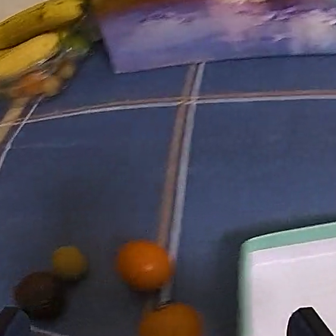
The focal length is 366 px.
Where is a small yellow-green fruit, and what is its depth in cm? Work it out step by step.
Position in the image: (70, 262)
Edges: (51, 263), (88, 263)
Size in pixels = 88 - 51 = 37 px
Physical size ≈ 2.7 cm
Distance from the camera = focal length * physical size / size in pixels = 366 * 2.7 / 37 = 26.7 cm
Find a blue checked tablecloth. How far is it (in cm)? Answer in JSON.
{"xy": [277, 162], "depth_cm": 26.5}
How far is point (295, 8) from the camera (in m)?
0.299
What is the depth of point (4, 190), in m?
0.340
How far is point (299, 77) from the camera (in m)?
0.312
